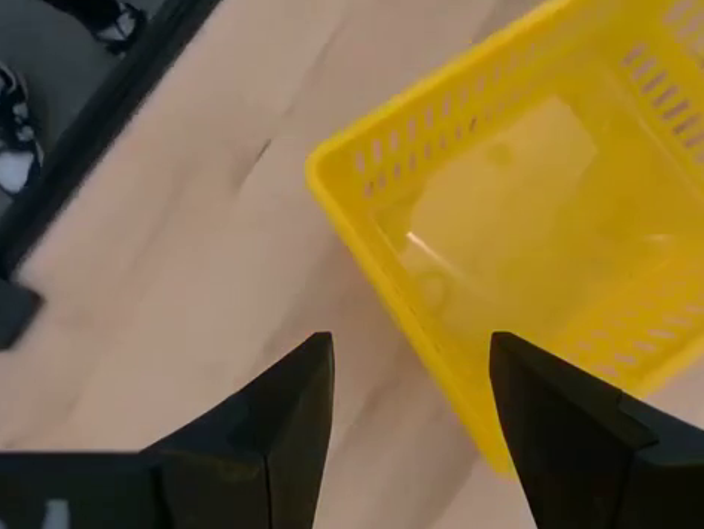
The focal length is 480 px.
Camera-to-pixel <545, 376> range? Round it.
Answer: 3 in
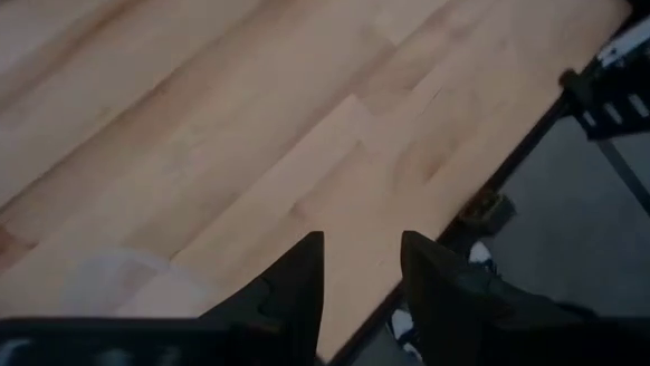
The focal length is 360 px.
Camera-to-pixel <287, 364> range? Round it.
Answer: 2 in
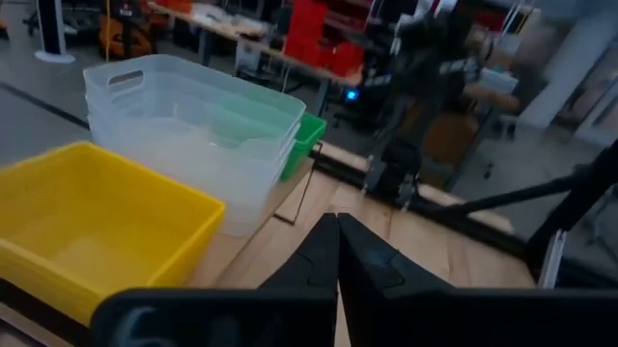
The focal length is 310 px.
Camera-to-pixel <501, 143> range? Round it.
Answer: 165 in
